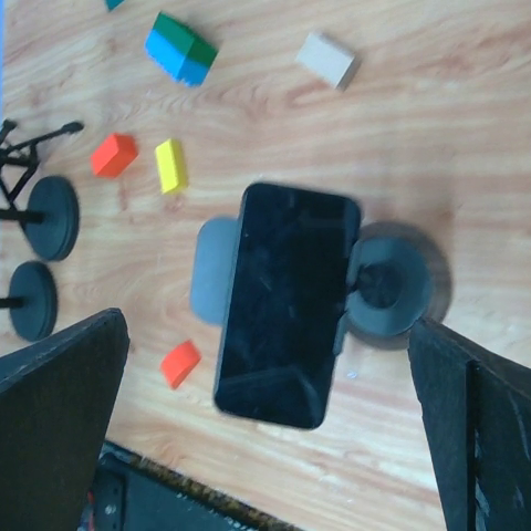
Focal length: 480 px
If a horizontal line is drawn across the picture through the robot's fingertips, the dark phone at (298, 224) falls above it.
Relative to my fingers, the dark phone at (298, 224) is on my right.
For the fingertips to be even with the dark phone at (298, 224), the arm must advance 11.0 cm.
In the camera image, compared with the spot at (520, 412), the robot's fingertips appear higher.
